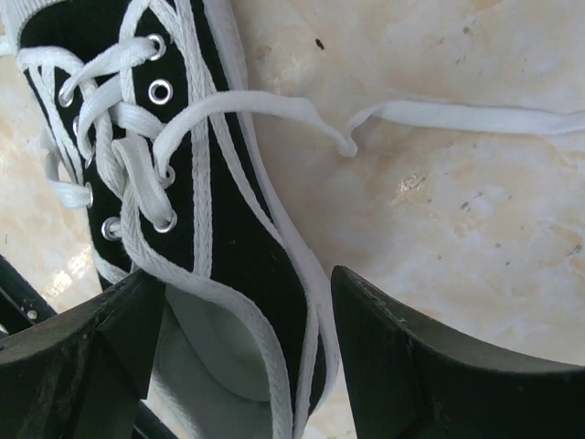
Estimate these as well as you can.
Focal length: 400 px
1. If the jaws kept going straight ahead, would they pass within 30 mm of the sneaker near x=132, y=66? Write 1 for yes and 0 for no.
0
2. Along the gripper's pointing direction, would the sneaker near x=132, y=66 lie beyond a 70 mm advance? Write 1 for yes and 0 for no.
0
